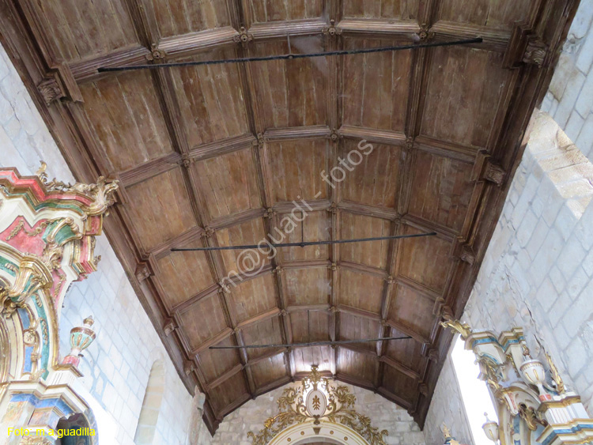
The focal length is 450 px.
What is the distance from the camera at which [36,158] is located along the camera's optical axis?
4.82 m

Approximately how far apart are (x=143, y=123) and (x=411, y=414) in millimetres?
9953

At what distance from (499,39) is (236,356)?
29.1 ft

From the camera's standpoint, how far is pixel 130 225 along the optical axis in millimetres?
6785

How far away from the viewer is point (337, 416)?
12.0 m

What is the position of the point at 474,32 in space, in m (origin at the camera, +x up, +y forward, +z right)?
(2.28, 5.34, 2.12)

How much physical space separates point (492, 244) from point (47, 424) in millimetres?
5708

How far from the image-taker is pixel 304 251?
916cm

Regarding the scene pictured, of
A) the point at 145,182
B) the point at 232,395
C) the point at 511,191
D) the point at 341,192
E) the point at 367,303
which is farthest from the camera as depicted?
the point at 232,395

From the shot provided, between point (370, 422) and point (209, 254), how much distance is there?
22.5 ft

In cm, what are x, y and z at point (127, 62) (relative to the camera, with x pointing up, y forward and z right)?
(205, 571, -216)

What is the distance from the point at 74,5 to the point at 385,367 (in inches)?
407

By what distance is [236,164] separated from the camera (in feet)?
24.8

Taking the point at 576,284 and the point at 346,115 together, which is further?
the point at 346,115

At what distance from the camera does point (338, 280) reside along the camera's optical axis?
9688 millimetres

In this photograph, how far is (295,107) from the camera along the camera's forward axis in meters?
7.08

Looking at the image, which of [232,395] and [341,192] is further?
[232,395]

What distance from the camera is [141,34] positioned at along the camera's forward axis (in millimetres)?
5660

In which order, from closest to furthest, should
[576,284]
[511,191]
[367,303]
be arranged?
[576,284], [511,191], [367,303]

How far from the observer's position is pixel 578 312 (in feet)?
14.4

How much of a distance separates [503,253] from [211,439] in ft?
30.0

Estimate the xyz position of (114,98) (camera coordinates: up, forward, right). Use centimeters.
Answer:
(165, 593, -242)
